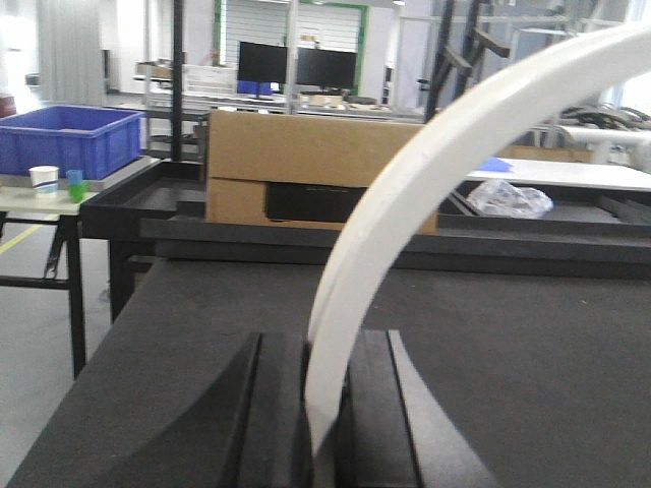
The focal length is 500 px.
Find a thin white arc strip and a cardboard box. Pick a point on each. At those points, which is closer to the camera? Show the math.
Thin white arc strip: at (580, 66), depth ≈ 8.2 cm
Cardboard box: at (281, 170), depth ≈ 95.2 cm
Compare the depths: 8.2 < 95.2
Closer: thin white arc strip
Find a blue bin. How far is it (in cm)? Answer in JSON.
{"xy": [94, 139], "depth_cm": 145.7}
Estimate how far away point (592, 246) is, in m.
1.003
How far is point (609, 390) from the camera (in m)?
0.672
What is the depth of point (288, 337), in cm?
9.6
